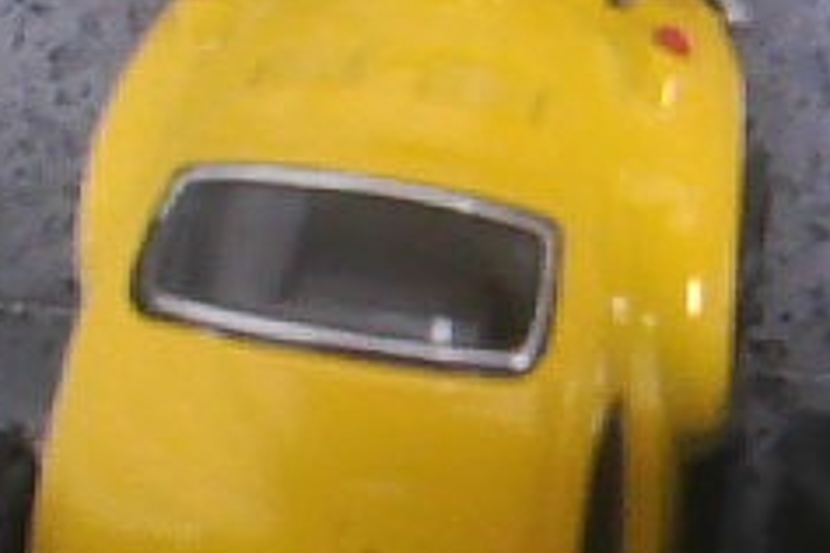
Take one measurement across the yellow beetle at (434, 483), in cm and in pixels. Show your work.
Actual size ≈ 3.8 cm
Opposite edges: (48, 441), (678, 511)
Apparent size = √((678 − 48)² + (511 − 441)²) = 634 px
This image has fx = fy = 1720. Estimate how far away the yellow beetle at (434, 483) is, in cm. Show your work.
Distance = focal length × actual size ÷ apparent size = 1720 × 3.8 ÷ 634 = 10.3 cm
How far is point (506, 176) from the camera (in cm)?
9.8
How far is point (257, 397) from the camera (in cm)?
9.6
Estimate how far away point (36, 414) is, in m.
0.14
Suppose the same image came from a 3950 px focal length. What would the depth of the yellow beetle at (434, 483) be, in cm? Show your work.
Distance = focal length × actual size ÷ apparent size = 3950 × 3.8 ÷ 634 = 23.7 cm
